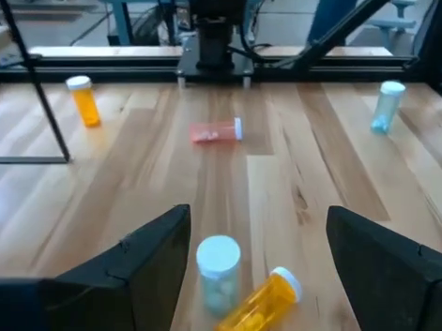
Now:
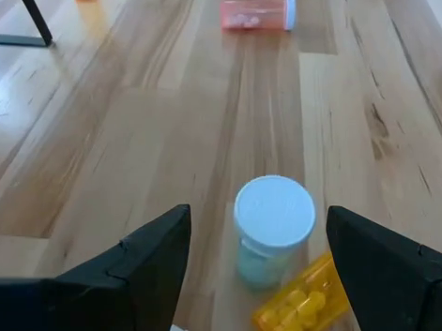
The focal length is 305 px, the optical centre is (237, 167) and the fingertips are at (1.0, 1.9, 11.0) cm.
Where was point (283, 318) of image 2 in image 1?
[234, 326]
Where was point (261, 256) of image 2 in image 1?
[220, 291]
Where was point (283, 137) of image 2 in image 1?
[236, 216]
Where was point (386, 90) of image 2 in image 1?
[306, 176]
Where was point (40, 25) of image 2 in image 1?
[62, 145]
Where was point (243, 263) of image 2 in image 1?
[209, 298]
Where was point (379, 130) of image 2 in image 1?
[301, 205]
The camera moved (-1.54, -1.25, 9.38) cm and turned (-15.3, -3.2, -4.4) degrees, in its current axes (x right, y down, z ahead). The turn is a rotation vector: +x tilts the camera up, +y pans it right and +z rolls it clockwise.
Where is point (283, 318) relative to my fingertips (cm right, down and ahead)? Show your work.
Same point in image 1: (234, 326)
Lens distortion: small
Corrected for the turn = (234, 326) rotated by (15.3, 3.2, 4.4) degrees = (242, 233)
Disparity in y = 233 − 318 = -85 px
Pixels from centre = 233 − 167 = 66 px
Depth = (focal length × move down − pixels from centre × move ahead) / disparity = (305 × (-1.25) − 66 × 9.38) / (-85) = (-381.25 − 619.08) / (-85) = -1000.33 / (-85) = 11.8 cm
Right of the camera = (x − centre x) × depth / focal length = (283 − 237) × 11.8 / 305 = 1.8 cm
Down from the camera = (y − centre y) × depth / focal length = (318 − 167) × 11.8 / 305 = 5.8 cm
Offset = (right, down, depth) − fingertips = (1.8, 5.8, 11.8) − (1.0, 1.9, 11.0) = (0.8, 3.9, 0.8) cm
Would the fingertips close on that exact spot? no
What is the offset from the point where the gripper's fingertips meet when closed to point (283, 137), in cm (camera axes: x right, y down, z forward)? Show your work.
Same point in image 1: (236, 216)
Lens distortion: small
Corrected for the turn = (236, 216) rotated by (15.3, 3.2, 4.4) degrees = (252, 135)
Disparity in x = 252 − 283 = -31 px
Pixels from centre = 252 − 237 = 15 px
Depth = (focal length × move right − pixels from centre × move ahead) / disparity = (305 × (-1.54) − 15 × 9.38) / (-31) = (-469.7 − 140.7) / (-31) = -610.4 / (-31) = 19.7 cm
Right of the camera = (x − centre x) × depth / focal length = (283 − 237) × 19.7 / 305 = 3.0 cm
Down from the camera = (y − centre y) × depth / focal length = (137 − 167) × 19.7 / 305 = -1.9 cm
Offset = (right, down, depth) − fingertips = (3.0, -1.9, 19.7) − (1.0, 1.9, 11.0) = (2.0, -3.8, 8.7) cm
Would the fingertips close on that exact spot? no
